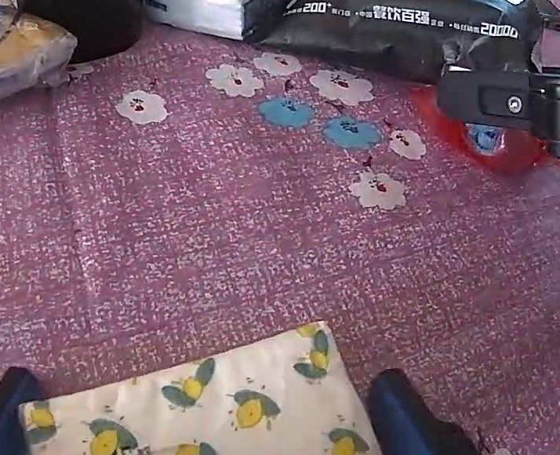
Query: When you look at this photo, can you tell me which of the two, point (118,169) or point (551,167), is positioned farther away from the camera that took it?
Result: point (551,167)
Query: Compute the depth of point (406,269) in camera coordinates. A rough figure will do.
Result: 16 cm
Query: For this image, determine the depth of point (452,393). A rough figure will do.
Result: 13 cm
Query: Give me the depth of point (298,66). A rough figure will do.
Result: 20 cm
